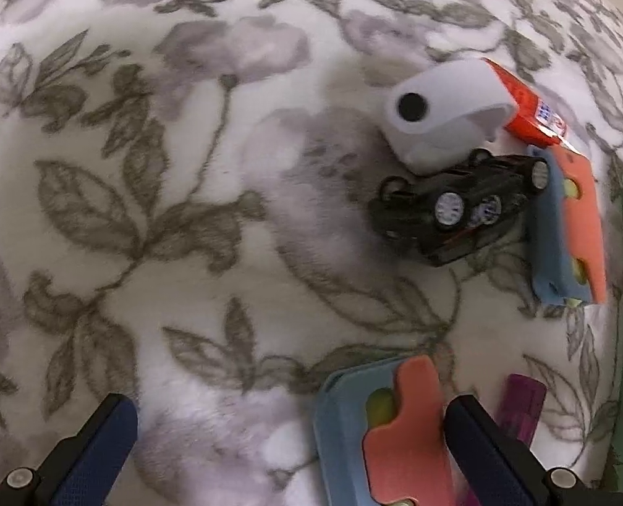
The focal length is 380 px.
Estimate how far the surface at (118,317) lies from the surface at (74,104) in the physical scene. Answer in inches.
Approx. 3.7 inches.
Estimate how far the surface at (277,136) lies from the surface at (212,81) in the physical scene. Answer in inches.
Approx. 1.5 inches.
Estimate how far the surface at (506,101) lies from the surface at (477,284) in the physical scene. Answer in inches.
Approx. 2.8 inches.
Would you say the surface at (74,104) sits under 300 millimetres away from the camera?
Yes.
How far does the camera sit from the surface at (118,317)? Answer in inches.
Approx. 4.5 inches.
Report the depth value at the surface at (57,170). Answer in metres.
Approx. 0.121 metres.
